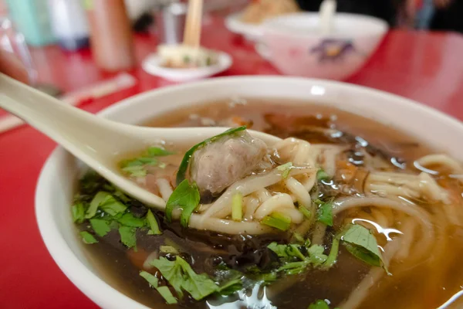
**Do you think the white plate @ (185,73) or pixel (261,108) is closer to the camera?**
pixel (261,108)

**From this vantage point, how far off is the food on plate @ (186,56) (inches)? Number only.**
27.2

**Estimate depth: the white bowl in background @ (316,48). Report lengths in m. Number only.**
0.599

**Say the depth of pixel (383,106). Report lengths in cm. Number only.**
50.9

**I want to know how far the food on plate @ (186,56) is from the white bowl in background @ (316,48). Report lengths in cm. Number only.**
17.8

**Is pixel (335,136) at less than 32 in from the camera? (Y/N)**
Y

